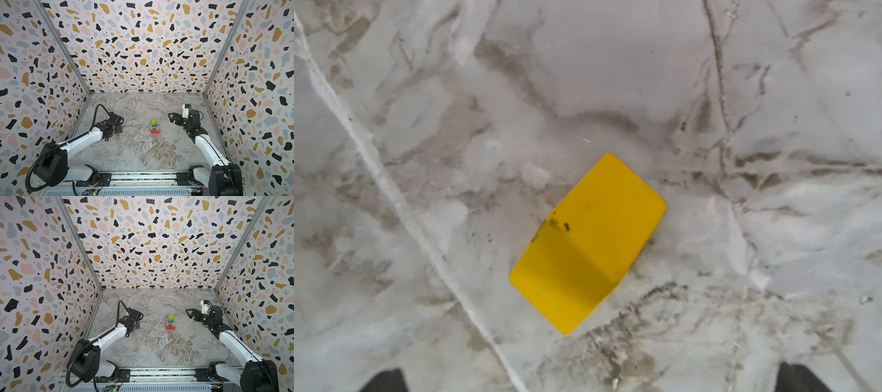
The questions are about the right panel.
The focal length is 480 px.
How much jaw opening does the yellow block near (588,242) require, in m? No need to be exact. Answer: about 0.03 metres
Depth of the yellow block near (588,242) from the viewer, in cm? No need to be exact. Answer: about 15 centimetres
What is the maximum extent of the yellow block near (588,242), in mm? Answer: about 58 millimetres
